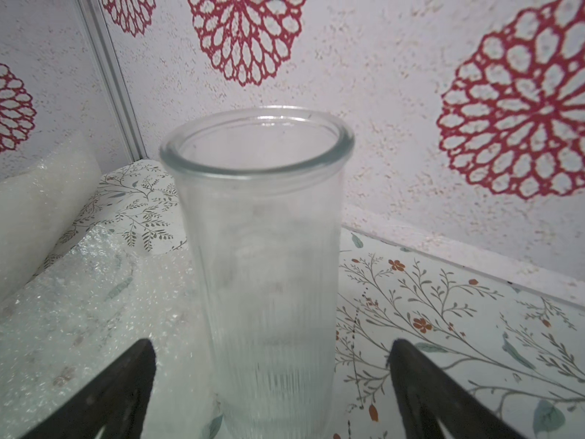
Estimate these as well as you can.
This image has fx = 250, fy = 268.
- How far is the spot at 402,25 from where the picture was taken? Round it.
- 27 centimetres
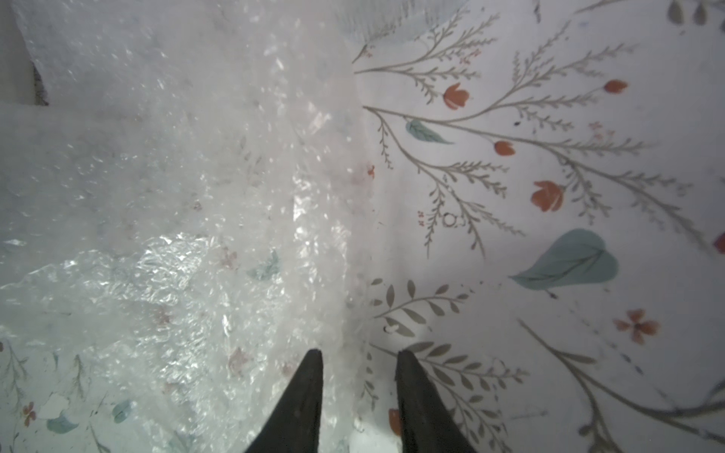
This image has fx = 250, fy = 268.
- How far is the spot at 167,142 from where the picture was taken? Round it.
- 17 centimetres
